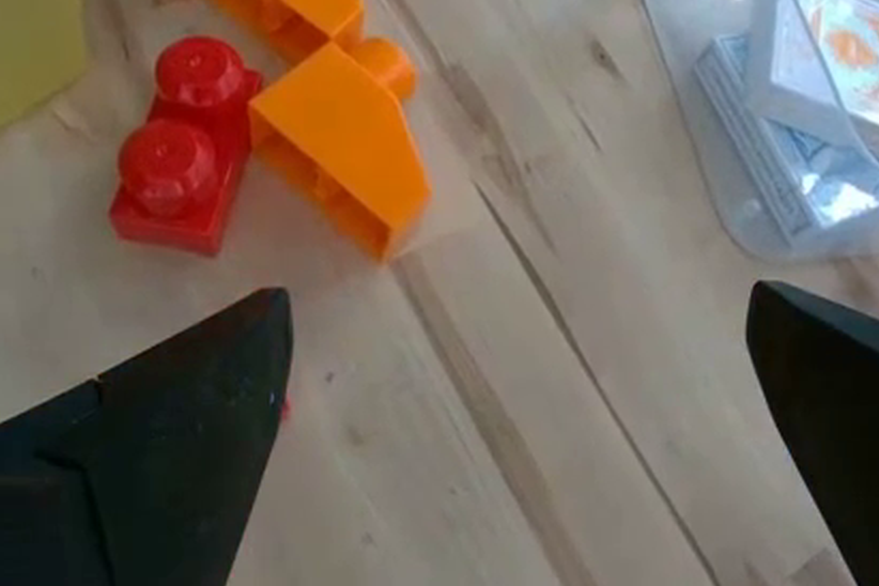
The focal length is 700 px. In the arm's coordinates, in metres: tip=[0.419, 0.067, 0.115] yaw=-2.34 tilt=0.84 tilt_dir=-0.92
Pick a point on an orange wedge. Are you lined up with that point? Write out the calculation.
Orange wedge: pixel (343, 146)
Spot straight below the gripper: (441, 441)
Offset right in the picture ≈ -0.038 m
Offset up in the picture ≈ 0.083 m
Picture right, in the arm's axes = (cos(yaw), sin(yaw)) = (cos(-2.34), sin(-2.34)) = (-0.696, -0.718)
Picture up, in the arm's axes = (-sin(yaw), cos(yaw)) = (0.718, -0.696)
Move = offset right × picture right + offset up × picture up = -0.038 × (-0.696, -0.718) + 0.083 × (0.718, -0.696) = (0.086, -0.030) m
Goal = tip + move = (0.419, 0.067) + (0.086, -0.030) = (0.505, 0.037) m
Distance to move = √(0.086² + (-0.030)²) = 0.091 m
Lined up (within 0.02 m)? 0.091 ≥ 0.02, so no
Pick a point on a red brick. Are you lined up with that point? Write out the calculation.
Red brick: pixel (180, 146)
Spot straight below the gripper: (441, 441)
Offset right in the picture ≈ -0.084 m
Offset up in the picture ≈ 0.073 m
Picture right, in the arm's axes = (cos(yaw), sin(yaw)) = (cos(-2.34), sin(-2.34)) = (-0.696, -0.718)
Picture up, in the arm's axes = (-sin(yaw), cos(yaw)) = (0.718, -0.696)
Move = offset right × picture right + offset up × picture up = -0.084 × (-0.696, -0.718) + 0.073 × (0.718, -0.696) = (0.111, 0.010) m
Goal = tip + move = (0.419, 0.067) + (0.111, 0.010) = (0.530, 0.077) m
Distance to move = √(0.111² + 0.010²) = 0.111 m
Lined up (within 0.02 m)? 0.111 ≥ 0.02, so no
